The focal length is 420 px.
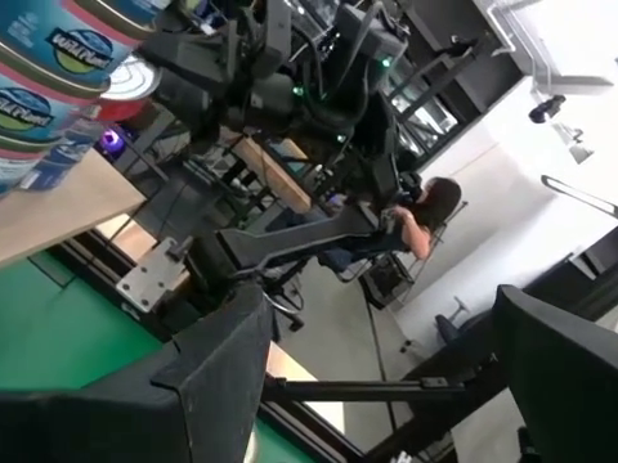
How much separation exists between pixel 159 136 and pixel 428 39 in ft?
11.591

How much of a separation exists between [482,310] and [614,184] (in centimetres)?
167.8

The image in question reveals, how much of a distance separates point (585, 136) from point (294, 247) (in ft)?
15.009

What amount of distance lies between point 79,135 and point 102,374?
0.260 m

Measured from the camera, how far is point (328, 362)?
277.0cm

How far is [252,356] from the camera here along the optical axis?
8.8 cm

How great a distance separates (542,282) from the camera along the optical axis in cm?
310.3

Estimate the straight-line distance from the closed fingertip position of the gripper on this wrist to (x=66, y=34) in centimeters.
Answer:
18.2

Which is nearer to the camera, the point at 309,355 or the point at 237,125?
the point at 237,125

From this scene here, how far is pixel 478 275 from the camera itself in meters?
4.332

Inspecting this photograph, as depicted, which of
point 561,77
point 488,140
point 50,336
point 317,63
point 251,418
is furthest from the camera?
point 488,140

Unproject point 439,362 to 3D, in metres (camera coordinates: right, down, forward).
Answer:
(1.058, 1.057, 3.281)

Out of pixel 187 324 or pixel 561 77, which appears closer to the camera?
pixel 187 324

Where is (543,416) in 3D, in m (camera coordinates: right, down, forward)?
(0.046, 0.036, 0.078)

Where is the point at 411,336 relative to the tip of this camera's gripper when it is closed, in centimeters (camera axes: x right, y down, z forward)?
(107.0, 109.2, 422.8)

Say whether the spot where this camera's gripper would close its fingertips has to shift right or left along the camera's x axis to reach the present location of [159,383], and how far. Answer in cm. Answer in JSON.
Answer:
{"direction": "left", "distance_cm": 4.0}

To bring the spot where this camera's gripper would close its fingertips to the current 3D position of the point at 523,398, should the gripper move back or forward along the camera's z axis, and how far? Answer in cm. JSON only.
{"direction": "back", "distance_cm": 2.3}

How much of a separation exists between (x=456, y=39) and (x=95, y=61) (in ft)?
15.746

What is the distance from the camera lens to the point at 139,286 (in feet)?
1.811

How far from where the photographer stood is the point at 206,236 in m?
0.523

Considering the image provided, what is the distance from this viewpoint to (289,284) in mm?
2911

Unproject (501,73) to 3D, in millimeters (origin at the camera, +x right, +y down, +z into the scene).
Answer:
(2159, -1769, 4514)

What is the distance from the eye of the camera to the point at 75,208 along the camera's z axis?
355 millimetres

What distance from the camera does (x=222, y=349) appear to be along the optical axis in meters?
0.073

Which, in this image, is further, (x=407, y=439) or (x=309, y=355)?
(x=309, y=355)

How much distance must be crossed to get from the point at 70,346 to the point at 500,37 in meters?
4.839

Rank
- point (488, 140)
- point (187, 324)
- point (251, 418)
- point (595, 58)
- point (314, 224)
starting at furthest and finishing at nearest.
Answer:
point (488, 140)
point (595, 58)
point (314, 224)
point (187, 324)
point (251, 418)
